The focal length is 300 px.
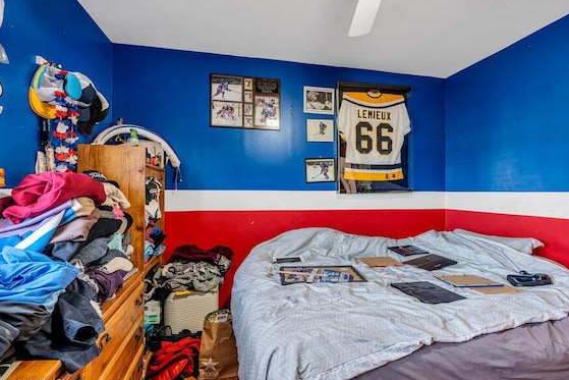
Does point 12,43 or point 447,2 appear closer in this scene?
point 12,43

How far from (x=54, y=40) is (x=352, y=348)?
216 cm

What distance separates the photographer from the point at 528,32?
88.7 inches

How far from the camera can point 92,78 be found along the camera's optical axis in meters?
2.19

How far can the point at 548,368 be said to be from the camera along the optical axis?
1.28 meters

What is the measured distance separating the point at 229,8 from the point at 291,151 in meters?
1.28

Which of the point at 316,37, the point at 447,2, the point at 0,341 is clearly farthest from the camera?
the point at 316,37

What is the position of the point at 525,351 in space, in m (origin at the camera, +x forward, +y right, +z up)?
(1.27, 1.03, -0.69)

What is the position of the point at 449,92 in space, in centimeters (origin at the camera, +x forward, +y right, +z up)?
(316, 176, 104)

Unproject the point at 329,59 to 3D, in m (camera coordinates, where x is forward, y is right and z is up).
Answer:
(2.81, 0.42, 1.22)

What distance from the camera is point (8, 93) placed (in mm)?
1338

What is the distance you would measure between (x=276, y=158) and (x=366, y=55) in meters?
1.24

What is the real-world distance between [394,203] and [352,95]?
1.18 meters

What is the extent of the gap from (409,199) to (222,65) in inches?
89.3

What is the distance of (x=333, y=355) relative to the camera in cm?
114

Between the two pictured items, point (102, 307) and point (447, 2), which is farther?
point (447, 2)

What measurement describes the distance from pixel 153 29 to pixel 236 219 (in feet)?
5.43

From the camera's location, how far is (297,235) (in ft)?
8.59

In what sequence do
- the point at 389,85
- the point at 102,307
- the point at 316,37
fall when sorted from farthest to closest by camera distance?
the point at 389,85, the point at 316,37, the point at 102,307

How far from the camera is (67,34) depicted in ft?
6.02

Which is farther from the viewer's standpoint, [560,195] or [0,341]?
[560,195]

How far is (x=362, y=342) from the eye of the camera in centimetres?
118

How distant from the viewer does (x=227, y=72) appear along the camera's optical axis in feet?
9.00
